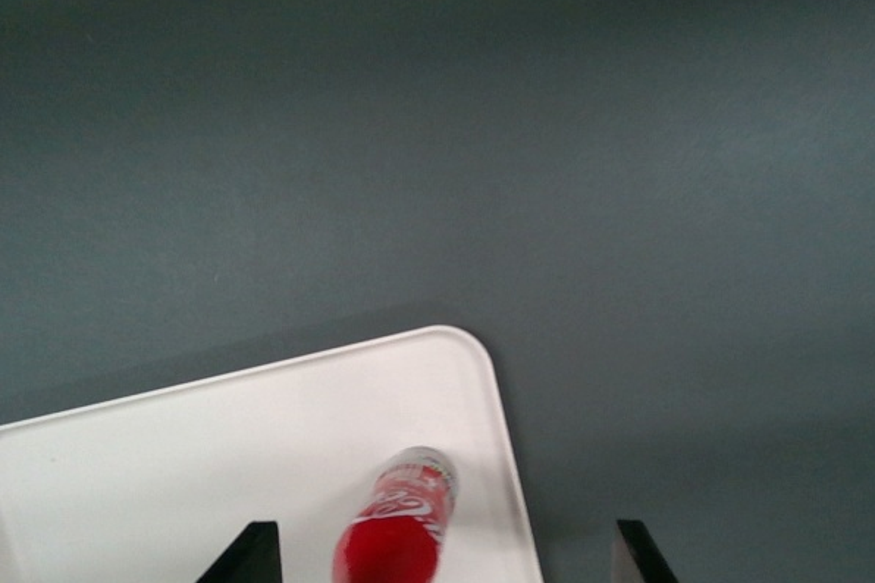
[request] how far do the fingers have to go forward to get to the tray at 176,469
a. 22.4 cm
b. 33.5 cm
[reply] a. 22.4 cm
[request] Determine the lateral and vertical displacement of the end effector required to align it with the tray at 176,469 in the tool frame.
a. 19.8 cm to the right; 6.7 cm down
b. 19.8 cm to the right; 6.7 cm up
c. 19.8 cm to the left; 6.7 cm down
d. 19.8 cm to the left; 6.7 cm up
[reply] c. 19.8 cm to the left; 6.7 cm down
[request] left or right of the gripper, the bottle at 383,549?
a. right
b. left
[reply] b. left
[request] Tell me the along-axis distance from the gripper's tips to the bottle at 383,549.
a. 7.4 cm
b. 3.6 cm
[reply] a. 7.4 cm
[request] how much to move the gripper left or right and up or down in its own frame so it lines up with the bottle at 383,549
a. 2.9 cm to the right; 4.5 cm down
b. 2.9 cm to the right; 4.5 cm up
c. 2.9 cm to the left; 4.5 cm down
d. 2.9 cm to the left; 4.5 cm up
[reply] c. 2.9 cm to the left; 4.5 cm down
